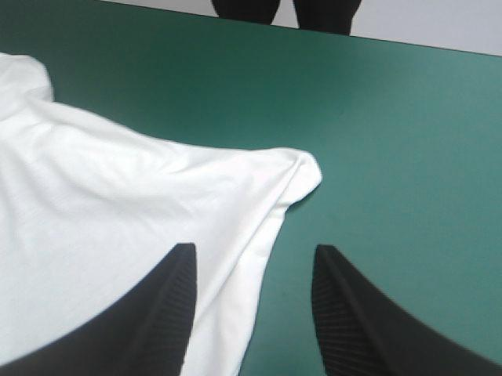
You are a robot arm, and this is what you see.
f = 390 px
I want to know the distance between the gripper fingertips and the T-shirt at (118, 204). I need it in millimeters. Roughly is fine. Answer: about 379 mm
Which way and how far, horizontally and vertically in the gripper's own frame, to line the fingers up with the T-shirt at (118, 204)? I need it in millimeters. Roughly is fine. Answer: left by 161 mm, down by 130 mm
